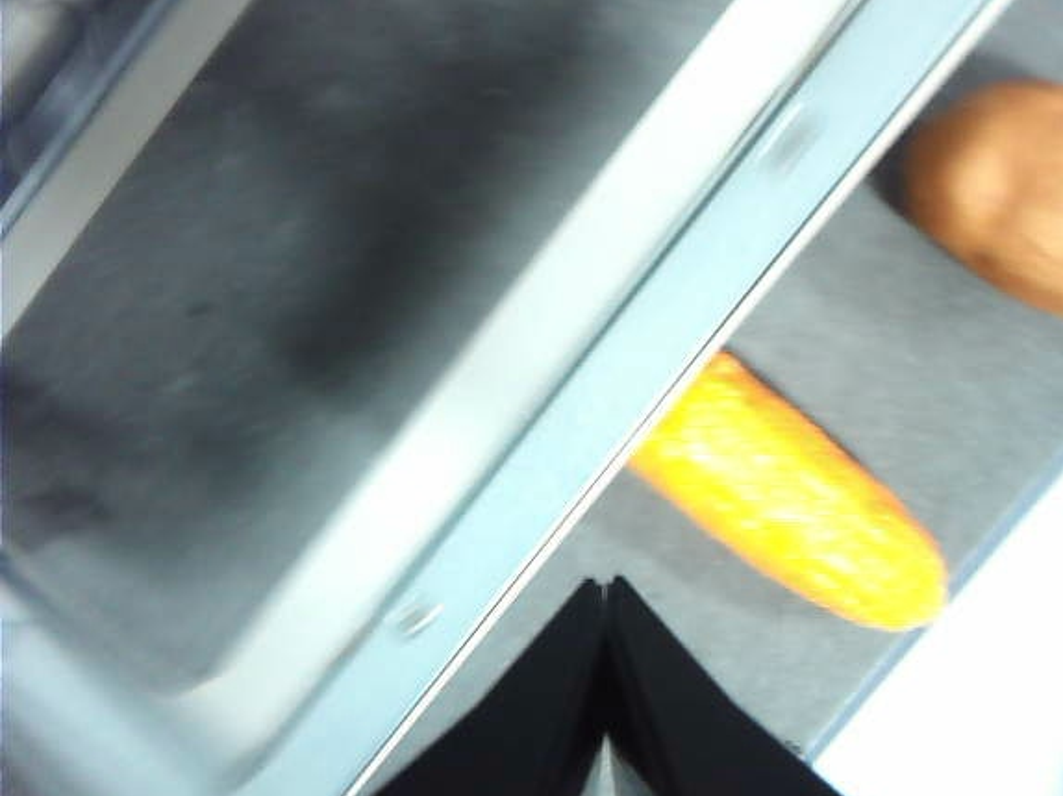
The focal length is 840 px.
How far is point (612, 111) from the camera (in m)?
0.25
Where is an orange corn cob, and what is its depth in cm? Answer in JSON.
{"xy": [743, 461], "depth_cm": 23.7}
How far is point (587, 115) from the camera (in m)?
0.25
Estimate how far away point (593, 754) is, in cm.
10.2
